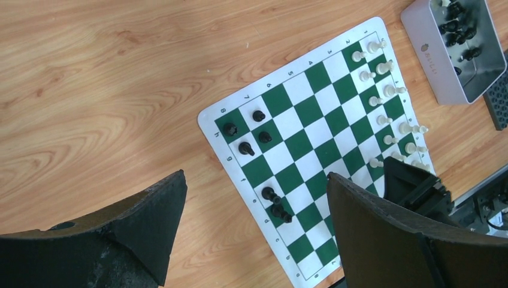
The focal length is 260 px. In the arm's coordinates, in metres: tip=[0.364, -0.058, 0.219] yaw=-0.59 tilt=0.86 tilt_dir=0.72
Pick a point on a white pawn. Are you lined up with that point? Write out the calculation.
White pawn: pixel (359, 55)
Spot straight below the gripper: (211, 148)
Error right in the picture ≈ 0.226 m
Error up in the picture ≈ 0.143 m
Picture right, in the arm's axes = (cos(yaw), sin(yaw)) = (cos(-0.59), sin(-0.59)) = (0.831, -0.556)
Picture up, in the arm's axes = (-sin(yaw), cos(yaw)) = (0.556, 0.831)
Move = error right × picture right + error up × picture up = 0.226 × (0.831, -0.556) + 0.143 × (0.556, 0.831) = (0.267, -0.007) m
Goal = tip + move = (0.364, -0.058) + (0.267, -0.007) = (0.631, -0.065) m
Length of the move = √(0.267² + (-0.007)²) = 0.267 m
Lined up (within 0.02 m)? 0.267 ≥ 0.02, so no
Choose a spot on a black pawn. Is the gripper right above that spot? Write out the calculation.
Black pawn: pixel (245, 150)
Spot straight below the gripper: (211, 148)
Error right in the picture ≈ 0.044 m
Error up in the picture ≈ -0.002 m
Picture right, in the arm's axes = (cos(yaw), sin(yaw)) = (cos(-0.59), sin(-0.59)) = (0.831, -0.556)
Picture up, in the arm's axes = (-sin(yaw), cos(yaw)) = (0.556, 0.831)
Move = error right × picture right + error up × picture up = 0.044 × (0.831, -0.556) + (-0.002) × (0.556, 0.831) = (0.035, -0.026) m
Goal = tip + move = (0.364, -0.058) + (0.035, -0.026) = (0.399, -0.084) m
Length of the move = √(0.035² + (-0.026)²) = 0.044 m
Lined up (within 0.02 m)? 0.044 ≥ 0.02, so no
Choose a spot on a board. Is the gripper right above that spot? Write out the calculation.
Board: pixel (311, 96)
Spot straight below the gripper: (211, 148)
Error right in the picture ≈ 0.147 m
Error up in the picture ≈ 0.077 m
Picture right, in the arm's axes = (cos(yaw), sin(yaw)) = (cos(-0.59), sin(-0.59)) = (0.831, -0.556)
Picture up, in the arm's axes = (-sin(yaw), cos(yaw)) = (0.556, 0.831)
Move = error right × picture right + error up × picture up = 0.147 × (0.831, -0.556) + 0.077 × (0.556, 0.831) = (0.165, -0.018) m
Goal = tip + move = (0.364, -0.058) + (0.165, -0.018) = (0.529, -0.076) m
Length of the move = √(0.165² + (-0.018)²) = 0.166 m
Lined up (within 0.02 m)? 0.166 ≥ 0.02, so no
